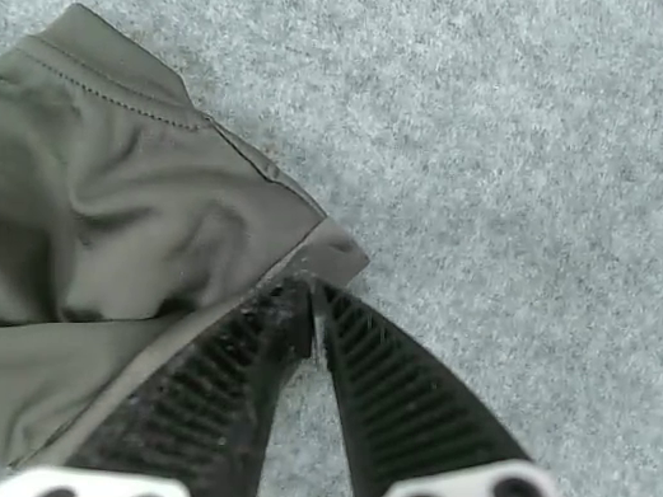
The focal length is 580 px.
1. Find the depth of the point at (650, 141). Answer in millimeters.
Depth: 273 mm.
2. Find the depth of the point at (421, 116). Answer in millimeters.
Depth: 248 mm.
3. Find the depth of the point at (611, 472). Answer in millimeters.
Depth: 280 mm.
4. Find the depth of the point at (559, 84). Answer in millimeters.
Depth: 260 mm.
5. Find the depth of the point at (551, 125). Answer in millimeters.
Depth: 261 mm.
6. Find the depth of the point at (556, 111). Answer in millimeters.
Depth: 261 mm.
